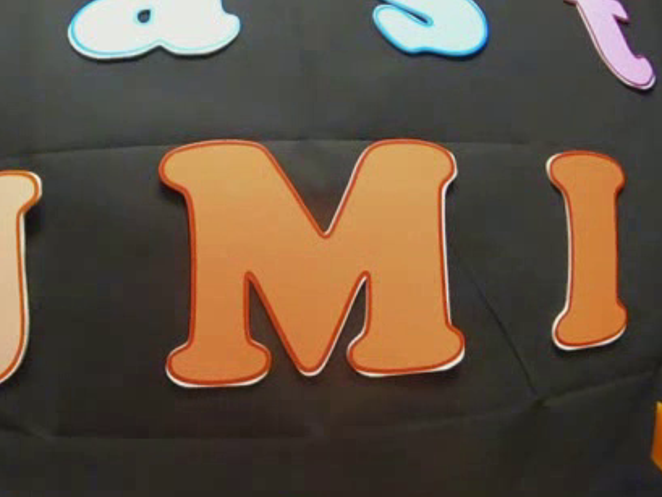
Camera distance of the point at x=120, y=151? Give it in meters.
0.583 meters
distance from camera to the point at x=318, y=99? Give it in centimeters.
64.8 centimeters
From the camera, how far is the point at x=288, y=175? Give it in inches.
24.7 inches
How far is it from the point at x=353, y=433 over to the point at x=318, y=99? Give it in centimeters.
47.6 centimeters
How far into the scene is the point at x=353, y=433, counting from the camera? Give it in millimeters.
618 millimeters
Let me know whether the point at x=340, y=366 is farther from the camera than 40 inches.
no
